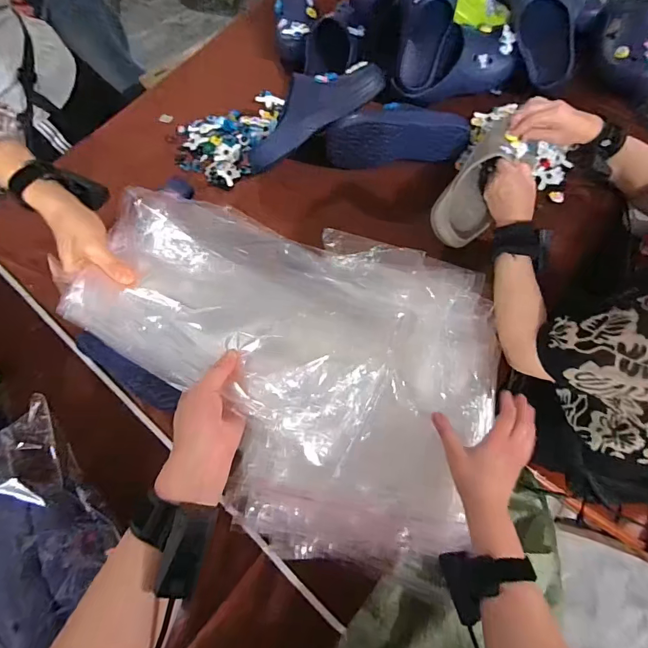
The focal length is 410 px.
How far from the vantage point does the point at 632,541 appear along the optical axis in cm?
90.0

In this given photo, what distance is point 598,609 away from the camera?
4.176 feet

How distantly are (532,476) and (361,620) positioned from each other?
19.18 inches

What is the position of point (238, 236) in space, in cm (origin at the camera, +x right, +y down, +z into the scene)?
(-12.2, -12.8, 59.0)

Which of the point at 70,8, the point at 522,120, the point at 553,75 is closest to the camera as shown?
the point at 522,120

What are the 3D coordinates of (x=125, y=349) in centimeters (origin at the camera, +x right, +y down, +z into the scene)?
(-22.0, 2.7, 46.8)

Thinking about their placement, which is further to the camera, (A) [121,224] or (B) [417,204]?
(B) [417,204]

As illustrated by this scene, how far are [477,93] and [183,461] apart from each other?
951mm

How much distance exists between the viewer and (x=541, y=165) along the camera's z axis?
0.78 metres

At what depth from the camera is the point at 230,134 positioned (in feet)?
2.86

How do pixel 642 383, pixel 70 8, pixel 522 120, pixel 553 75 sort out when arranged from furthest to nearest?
1. pixel 70 8
2. pixel 553 75
3. pixel 522 120
4. pixel 642 383

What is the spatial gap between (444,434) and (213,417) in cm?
28.7

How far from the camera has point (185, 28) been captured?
215.5 centimetres

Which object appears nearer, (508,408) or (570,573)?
(508,408)

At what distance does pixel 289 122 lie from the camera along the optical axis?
0.80 m

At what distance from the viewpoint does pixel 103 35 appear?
4.497ft

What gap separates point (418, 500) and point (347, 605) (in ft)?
0.58

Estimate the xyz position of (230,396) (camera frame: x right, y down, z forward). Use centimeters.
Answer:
(-10.1, 7.8, 45.3)

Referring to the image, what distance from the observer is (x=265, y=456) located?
598 mm

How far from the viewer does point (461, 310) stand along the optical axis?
2.090 ft

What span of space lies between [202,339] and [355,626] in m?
0.65

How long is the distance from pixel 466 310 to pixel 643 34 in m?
0.77
